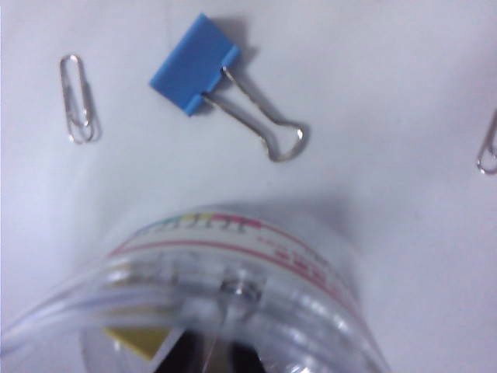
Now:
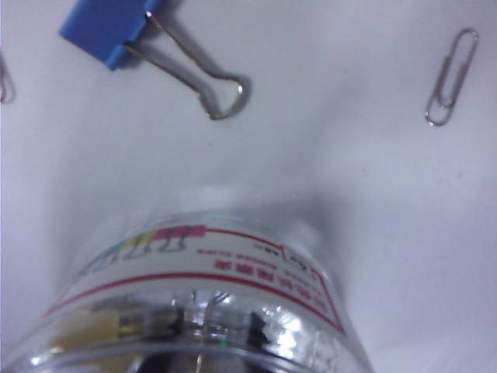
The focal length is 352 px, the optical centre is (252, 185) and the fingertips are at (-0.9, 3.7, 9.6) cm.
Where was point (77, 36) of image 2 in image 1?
[163, 87]
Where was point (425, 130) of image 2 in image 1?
[477, 178]
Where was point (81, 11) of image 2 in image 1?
[170, 66]
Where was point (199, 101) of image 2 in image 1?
[262, 145]
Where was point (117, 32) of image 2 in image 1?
[197, 84]
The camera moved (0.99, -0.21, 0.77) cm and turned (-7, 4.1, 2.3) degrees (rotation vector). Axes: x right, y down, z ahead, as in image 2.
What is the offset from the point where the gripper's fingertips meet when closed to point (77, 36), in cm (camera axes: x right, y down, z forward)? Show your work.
Match in image 1: (163, 87)
Lens distortion: small
With the camera's turn undone = (163, 87) rotated by (7, -4.1, -2.3) degrees = (126, 40)
Disparity in x = 126 - 77 = 49 px
Pixels from centre = 126 - 252 = -126 px
Depth = (focal length · move right - pixels from centre · move ahead) / disparity = (352 · 0.99 - (-126) · 0.77) / 49 = (348.48 - (-97.02)) / 49 = 445.5 / 49 = 9.1 cm
Right of the camera = (x - centre x) · depth / focal length = (77 - 252) · 9.1 / 352 = -4.5 cm
Down from the camera = (y - centre y) · depth / focal length = (36 - 185) · 9.1 / 352 = -3.9 cm
Offset = (right, down, depth) - fingertips = (-4.5, -3.9, 9.1) - (-0.9, 3.7, 9.6) = (-3.6, -7.6, -0.5) cm
Between the fingers? no
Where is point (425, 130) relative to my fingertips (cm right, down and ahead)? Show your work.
Match in image 1: (477, 178)
Lens distortion: small, but the shift is too small to rely on once the turn is undone
Depth by eye ≈ 10.8 cm
Right of the camera = (x - centre x) · depth / focal length = (425 - 252) · 10.8 / 352 = 5.3 cm
Down from the camera = (y - centre y) · depth / focal length = (130 - 185) · 10.8 / 352 = -1.7 cm
Offset = (right, down, depth) - fingertips = (5.3, -1.7, 10.8) - (-0.9, 3.7, 9.6) = (6.2, -5.4, 1.2) cm
Between the fingers? no
